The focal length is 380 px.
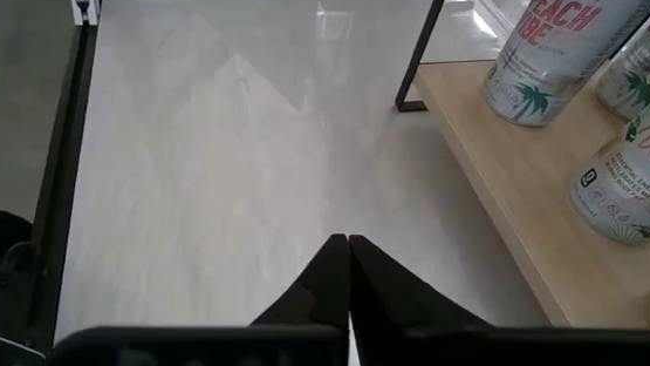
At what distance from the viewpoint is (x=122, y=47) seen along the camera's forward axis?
335 mm

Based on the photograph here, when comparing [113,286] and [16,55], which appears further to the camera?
[16,55]

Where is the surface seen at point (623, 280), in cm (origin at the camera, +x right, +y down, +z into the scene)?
(16.4, 5.4, 21.3)

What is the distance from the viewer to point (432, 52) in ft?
1.362

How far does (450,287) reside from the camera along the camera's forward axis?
9.68 inches

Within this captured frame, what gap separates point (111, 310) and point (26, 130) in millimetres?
1378

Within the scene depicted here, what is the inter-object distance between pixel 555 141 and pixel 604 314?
126 millimetres

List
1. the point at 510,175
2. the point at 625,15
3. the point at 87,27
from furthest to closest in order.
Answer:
the point at 87,27
the point at 510,175
the point at 625,15

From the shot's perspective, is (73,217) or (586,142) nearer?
(73,217)

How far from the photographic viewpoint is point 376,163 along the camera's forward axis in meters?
0.302

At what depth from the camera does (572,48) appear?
22.1cm

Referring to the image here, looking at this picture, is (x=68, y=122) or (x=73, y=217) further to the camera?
(x=68, y=122)

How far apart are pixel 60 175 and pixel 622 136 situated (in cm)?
34.1

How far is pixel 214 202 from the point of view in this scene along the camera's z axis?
25.5 centimetres

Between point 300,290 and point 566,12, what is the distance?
228 millimetres

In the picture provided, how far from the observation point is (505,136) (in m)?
0.271

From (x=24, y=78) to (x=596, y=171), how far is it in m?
1.770

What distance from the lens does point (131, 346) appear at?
3.3 centimetres

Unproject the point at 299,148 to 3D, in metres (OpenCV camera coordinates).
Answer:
(-0.021, -0.027, 0.298)

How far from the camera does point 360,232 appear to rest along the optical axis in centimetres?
26.0

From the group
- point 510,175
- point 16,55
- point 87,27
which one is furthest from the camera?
point 16,55

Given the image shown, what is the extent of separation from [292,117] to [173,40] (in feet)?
0.480

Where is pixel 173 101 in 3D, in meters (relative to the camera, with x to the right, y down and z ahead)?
(-0.124, -0.067, 0.305)
